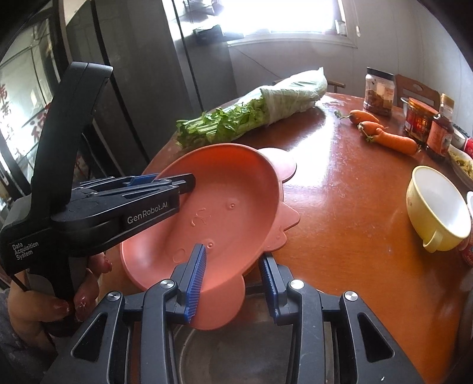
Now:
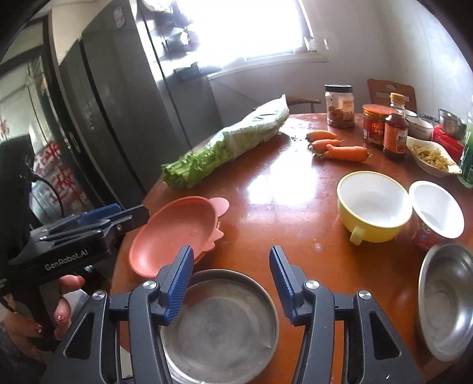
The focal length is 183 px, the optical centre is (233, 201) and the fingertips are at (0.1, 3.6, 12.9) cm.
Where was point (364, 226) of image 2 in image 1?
[442, 232]
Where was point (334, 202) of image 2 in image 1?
[394, 195]
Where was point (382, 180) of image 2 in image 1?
[442, 182]
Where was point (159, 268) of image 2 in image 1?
[173, 265]
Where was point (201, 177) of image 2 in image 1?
[231, 139]
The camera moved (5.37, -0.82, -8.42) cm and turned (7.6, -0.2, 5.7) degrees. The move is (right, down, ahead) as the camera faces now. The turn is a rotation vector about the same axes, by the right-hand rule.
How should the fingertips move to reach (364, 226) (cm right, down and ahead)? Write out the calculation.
Same point in image 1: (442, 232)
Lens distortion: too large to triangulate
Estimated depth ≈ 16.0 cm
Right of the camera ≈ 14.3 cm
Down from the camera ≈ 2.7 cm
Offset = (right, down, depth) − fingertips = (14.3, 2.7, 16.0) − (0.1, 3.6, 12.9) = (14.2, -0.9, 3.1) cm
Would the fingertips close on that exact spot? no
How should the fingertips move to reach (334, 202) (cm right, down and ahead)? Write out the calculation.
Same point in image 1: (394, 195)
Lens distortion: too large to triangulate
Estimated depth ≈ 25.6 cm
Right of the camera ≈ 16.0 cm
Down from the camera ≈ 0.1 cm
Offset = (right, down, depth) − fingertips = (16.0, 0.1, 25.6) − (0.1, 3.6, 12.9) = (15.9, -3.5, 12.7) cm
Would the fingertips close on that exact spot? no
